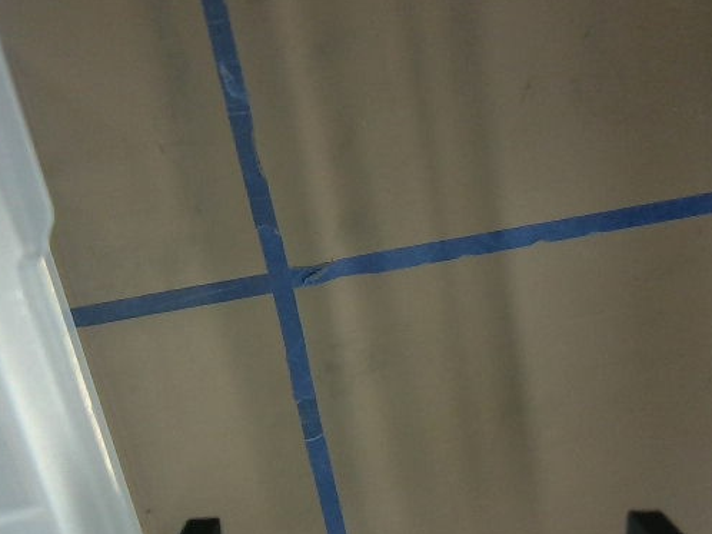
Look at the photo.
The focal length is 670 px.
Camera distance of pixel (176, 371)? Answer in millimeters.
approx. 321 mm
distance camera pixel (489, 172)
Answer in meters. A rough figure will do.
approx. 0.30 m
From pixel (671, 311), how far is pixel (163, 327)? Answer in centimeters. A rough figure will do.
approx. 24 cm
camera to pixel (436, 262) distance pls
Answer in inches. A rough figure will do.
approx. 12 in
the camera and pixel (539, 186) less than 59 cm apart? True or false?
true
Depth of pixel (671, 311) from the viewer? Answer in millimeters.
approx. 321 mm
